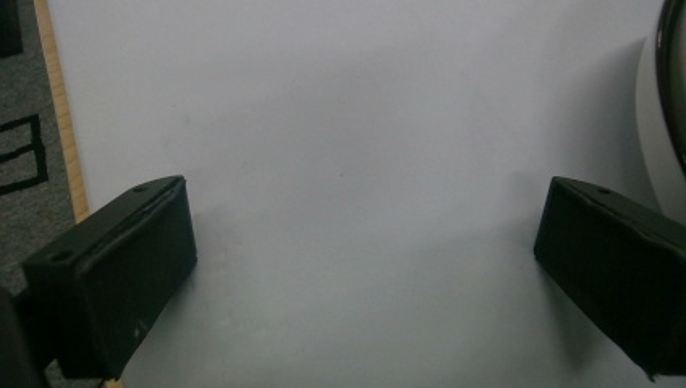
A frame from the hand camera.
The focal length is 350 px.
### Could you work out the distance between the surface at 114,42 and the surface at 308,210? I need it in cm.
10.9 centimetres

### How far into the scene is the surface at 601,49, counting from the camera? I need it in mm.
142 millimetres

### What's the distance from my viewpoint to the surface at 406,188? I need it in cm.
12.3 centimetres

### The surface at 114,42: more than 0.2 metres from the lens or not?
No

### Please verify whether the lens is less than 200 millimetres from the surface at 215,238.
Yes

